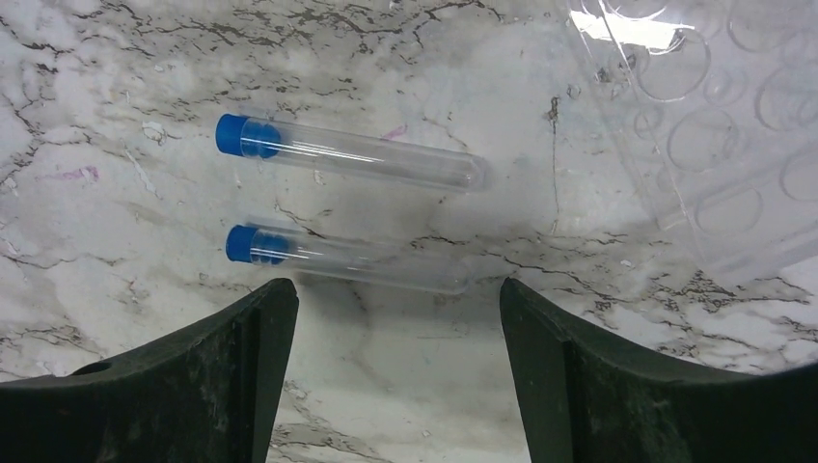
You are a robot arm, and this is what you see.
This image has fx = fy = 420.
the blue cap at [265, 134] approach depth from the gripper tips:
1.0 in.
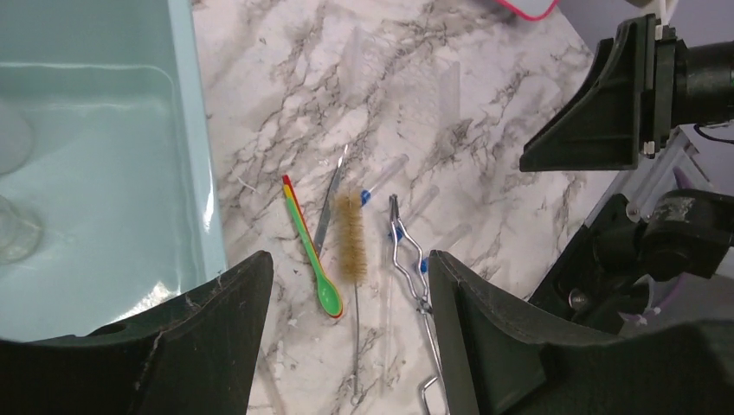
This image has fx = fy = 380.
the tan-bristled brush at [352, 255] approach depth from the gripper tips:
4.7 in.
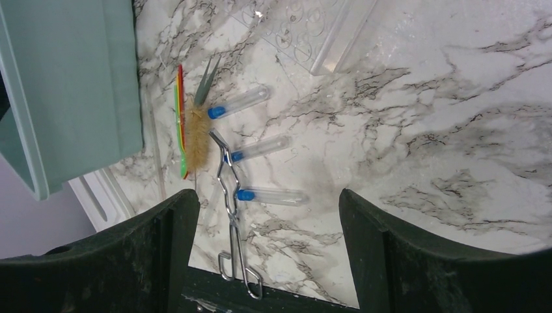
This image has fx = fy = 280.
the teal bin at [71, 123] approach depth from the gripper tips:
6.6 in.
